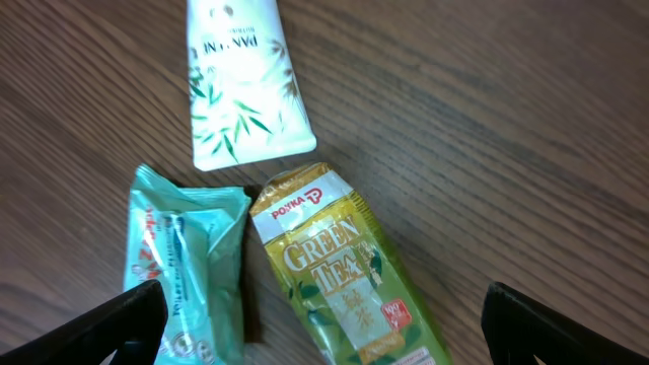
1. For the teal wipes packet near [186, 221], what's the left/right correction for the gripper?
(1) 3 inches to the left (2) 3 inches to the right
1
2. In 3D, how far are the fingertips from the white toothpaste tube near [250, 128]?
(1) 8 inches (2) 2 inches (3) 5 inches (4) 3 inches
3
3. In which lateral direction, left or right, does the yellow Pokka green tea packet near [361, 310] sit relative to the gripper?
(1) right (2) left
1
4. How far must I push the gripper forward so the fingertips line up with the yellow Pokka green tea packet near [361, 310]?
(1) 2 inches (2) 5 inches
1
5. Along the line the hand is pointing, how far ahead of the fingertips does the teal wipes packet near [186, 221] lie?
(1) 3 inches (2) 2 inches
1
